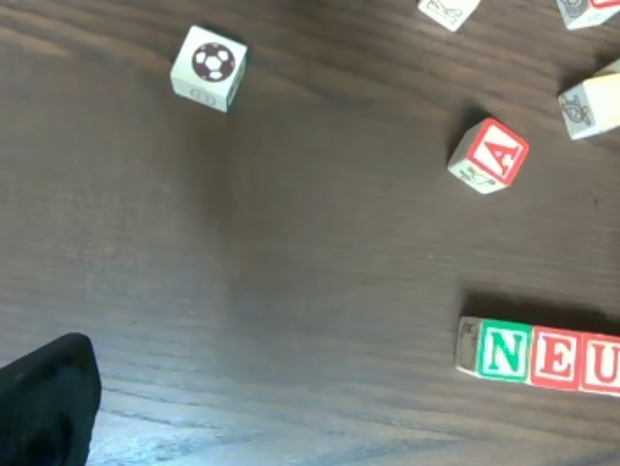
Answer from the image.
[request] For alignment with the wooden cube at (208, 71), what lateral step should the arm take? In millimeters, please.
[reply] 81 mm to the left
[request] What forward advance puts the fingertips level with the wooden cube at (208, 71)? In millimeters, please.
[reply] 208 mm
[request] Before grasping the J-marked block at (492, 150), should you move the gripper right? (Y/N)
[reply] Y
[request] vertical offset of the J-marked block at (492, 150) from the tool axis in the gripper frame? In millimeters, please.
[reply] 59 mm down
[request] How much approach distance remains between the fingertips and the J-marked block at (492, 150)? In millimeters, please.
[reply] 218 mm
